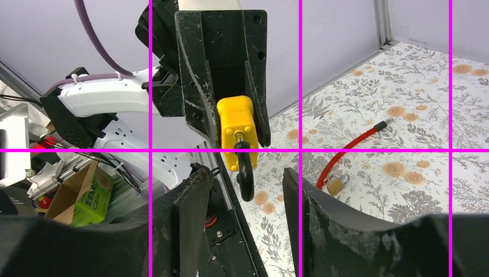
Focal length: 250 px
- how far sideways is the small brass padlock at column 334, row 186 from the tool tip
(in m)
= right by 0.188
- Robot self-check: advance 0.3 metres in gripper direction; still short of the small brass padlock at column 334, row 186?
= no
